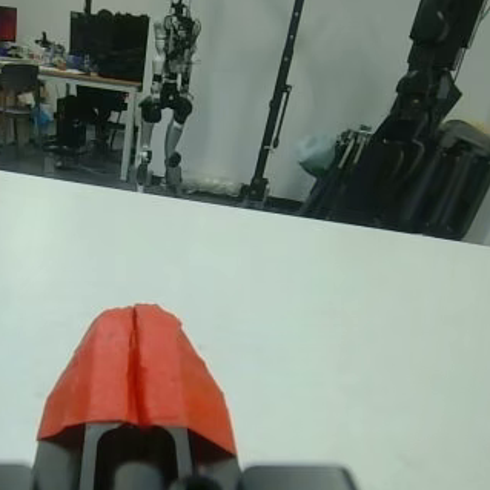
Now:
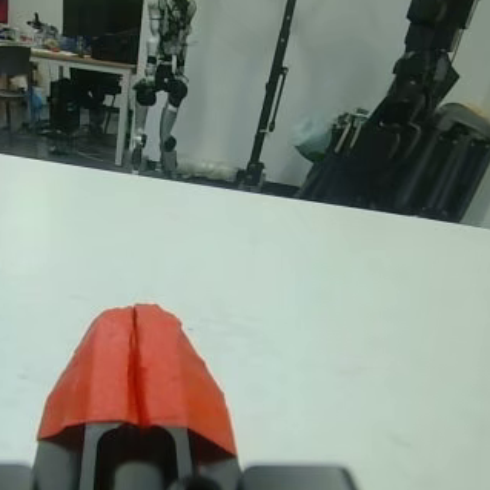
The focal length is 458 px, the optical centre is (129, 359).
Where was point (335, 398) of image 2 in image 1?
[344, 417]
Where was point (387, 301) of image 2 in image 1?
[394, 320]
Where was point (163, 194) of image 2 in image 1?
[168, 210]
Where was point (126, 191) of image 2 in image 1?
[131, 207]
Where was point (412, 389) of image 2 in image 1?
[420, 408]
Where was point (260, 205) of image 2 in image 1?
[263, 221]
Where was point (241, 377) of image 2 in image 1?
[251, 395]
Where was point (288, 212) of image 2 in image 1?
[293, 230]
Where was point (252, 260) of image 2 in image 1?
[259, 278]
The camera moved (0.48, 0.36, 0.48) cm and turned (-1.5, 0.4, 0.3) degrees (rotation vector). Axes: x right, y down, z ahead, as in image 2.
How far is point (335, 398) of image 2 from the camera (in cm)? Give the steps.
In image 1: (344, 417)
Lens distortion: small
Corrected for the turn = (344, 417) rotated by (1.5, -0.4, -0.3) degrees = (340, 404)
Shift in y = 404 - 398 = 6 px, too small to triangulate
Depth by eye ~ 28.0 cm
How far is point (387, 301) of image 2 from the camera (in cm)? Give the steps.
In image 1: (394, 320)
Lens distortion: small
Corrected for the turn = (394, 320) rotated by (1.5, -0.4, -0.3) degrees = (390, 307)
Shift in y = 307 - 301 = 6 px, too small to triangulate
Depth by eye ~ 40.2 cm
